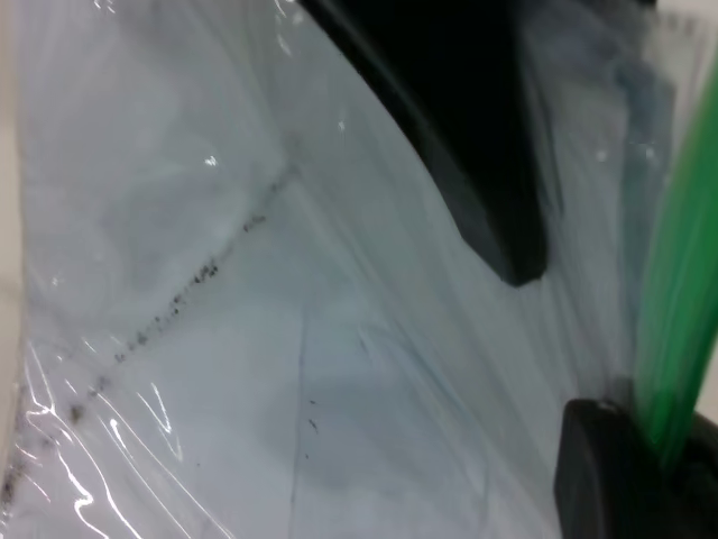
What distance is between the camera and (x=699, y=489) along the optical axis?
0.099 m

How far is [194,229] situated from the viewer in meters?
0.288

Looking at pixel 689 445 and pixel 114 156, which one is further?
pixel 114 156

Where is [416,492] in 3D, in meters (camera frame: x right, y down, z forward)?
(0.026, 0.087, 0.275)

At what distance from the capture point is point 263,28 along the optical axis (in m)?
0.311

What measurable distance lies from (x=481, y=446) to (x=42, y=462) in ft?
0.565

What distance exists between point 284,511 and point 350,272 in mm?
100

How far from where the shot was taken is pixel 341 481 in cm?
27.3

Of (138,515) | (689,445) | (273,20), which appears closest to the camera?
(689,445)

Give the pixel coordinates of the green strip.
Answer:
[679, 316]

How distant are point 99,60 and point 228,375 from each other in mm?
150

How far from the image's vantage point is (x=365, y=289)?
0.289 meters

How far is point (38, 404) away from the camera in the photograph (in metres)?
0.268

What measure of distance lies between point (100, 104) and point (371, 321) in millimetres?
150

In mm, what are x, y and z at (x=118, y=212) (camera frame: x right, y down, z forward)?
(-98, -26, 287)

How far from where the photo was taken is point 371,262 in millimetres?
291

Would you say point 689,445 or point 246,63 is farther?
point 246,63

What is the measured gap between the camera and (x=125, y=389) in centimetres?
27.2
